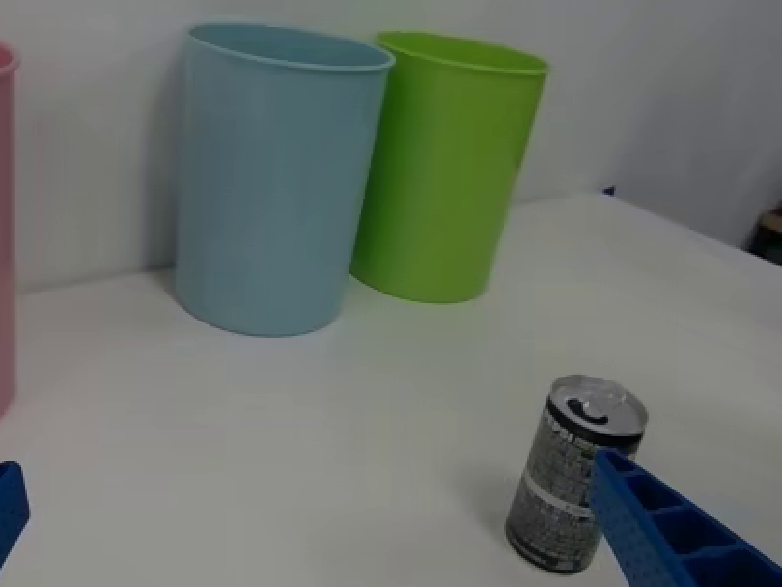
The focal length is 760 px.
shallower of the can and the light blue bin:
The can
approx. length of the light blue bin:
24.9 cm
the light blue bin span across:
13.7 cm
